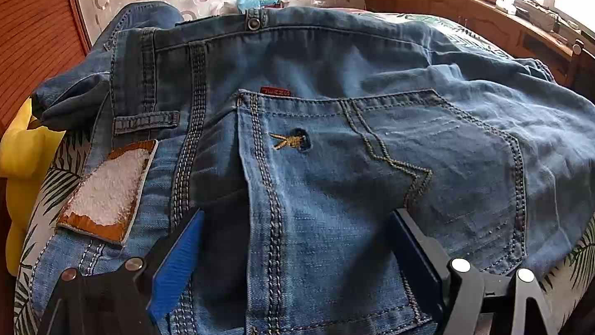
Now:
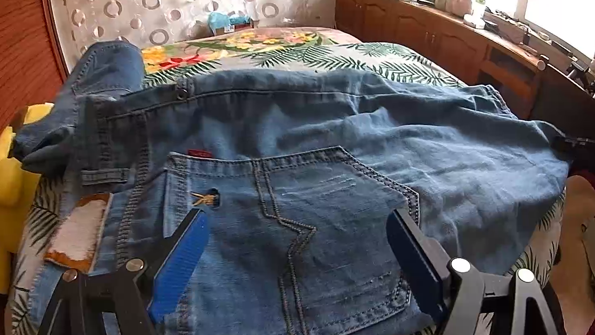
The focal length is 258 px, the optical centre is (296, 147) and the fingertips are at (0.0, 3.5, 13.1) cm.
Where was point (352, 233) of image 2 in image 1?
[467, 177]
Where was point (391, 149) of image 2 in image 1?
[475, 100]
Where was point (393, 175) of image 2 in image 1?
[488, 122]
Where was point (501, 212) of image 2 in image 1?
[581, 165]
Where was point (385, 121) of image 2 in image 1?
[460, 75]
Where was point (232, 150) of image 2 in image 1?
[312, 91]
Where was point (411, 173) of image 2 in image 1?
[502, 122]
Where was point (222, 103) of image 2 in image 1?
[299, 39]
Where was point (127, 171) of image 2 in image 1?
[177, 114]
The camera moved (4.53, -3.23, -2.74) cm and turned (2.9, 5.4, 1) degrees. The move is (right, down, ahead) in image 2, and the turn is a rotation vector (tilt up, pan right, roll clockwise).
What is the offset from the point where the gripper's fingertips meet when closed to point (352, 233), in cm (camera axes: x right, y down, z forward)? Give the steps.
Same point in image 1: (467, 177)
Lens distortion: too large to triangulate
Depth ≈ 14.8 cm
Right of the camera ≈ 3.4 cm
Down from the camera ≈ 5.2 cm
Offset = (right, down, depth) - fingertips = (3.4, 5.2, 14.8) - (0.0, 3.5, 13.1) = (3.4, 1.7, 1.7) cm
Between the fingers? no
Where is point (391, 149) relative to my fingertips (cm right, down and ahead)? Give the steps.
Same point in image 1: (475, 100)
Lens distortion: too large to triangulate
Depth ≈ 20.7 cm
Right of the camera ≈ 8.0 cm
Down from the camera ≈ 0.2 cm
Offset = (right, down, depth) - fingertips = (8.0, 0.2, 20.7) - (0.0, 3.5, 13.1) = (8.0, -3.3, 7.6) cm
Between the fingers? no
